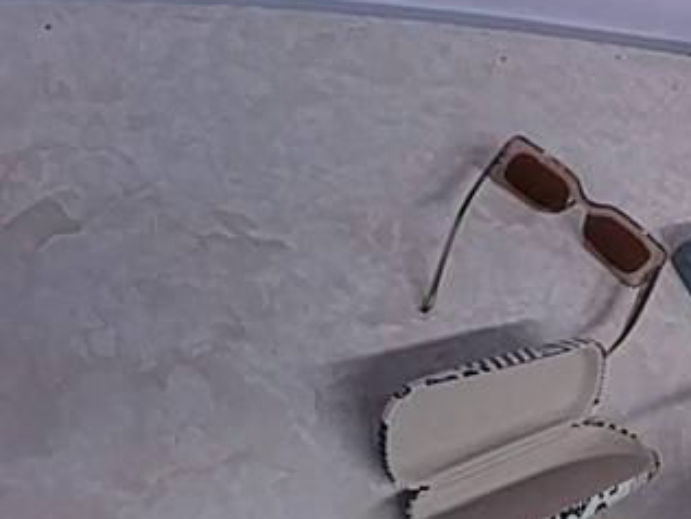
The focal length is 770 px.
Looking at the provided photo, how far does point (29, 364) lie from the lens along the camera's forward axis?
361 mm

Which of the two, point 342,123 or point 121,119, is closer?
point 121,119

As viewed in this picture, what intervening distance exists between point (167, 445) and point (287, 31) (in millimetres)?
339

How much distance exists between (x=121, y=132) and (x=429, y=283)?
0.215 m

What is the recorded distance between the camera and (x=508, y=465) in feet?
1.372

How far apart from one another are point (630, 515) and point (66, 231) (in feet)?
1.223

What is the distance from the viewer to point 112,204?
43.1 cm

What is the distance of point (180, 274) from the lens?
1.389 ft

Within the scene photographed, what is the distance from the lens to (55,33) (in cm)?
48.6

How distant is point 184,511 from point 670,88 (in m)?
0.661

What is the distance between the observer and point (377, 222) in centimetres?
49.8

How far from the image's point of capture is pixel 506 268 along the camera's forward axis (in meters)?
0.518

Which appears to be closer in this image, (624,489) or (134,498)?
(134,498)

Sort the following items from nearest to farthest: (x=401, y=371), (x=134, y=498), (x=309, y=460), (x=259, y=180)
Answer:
1. (x=134, y=498)
2. (x=309, y=460)
3. (x=401, y=371)
4. (x=259, y=180)

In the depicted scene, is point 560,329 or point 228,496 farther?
point 560,329

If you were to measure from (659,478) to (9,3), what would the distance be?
1.783ft

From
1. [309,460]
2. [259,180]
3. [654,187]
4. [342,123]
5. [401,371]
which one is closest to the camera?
[309,460]

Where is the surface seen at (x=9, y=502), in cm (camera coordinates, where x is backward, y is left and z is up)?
(-32.1, 15.4, -11.2)

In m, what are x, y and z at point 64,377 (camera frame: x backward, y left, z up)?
(-0.365, 0.140, -0.059)

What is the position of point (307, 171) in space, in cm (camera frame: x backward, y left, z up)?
(-50.1, 2.5, 5.7)

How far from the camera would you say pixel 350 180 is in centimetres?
51.1

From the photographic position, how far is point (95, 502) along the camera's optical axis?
0.337 m

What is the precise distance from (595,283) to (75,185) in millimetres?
363
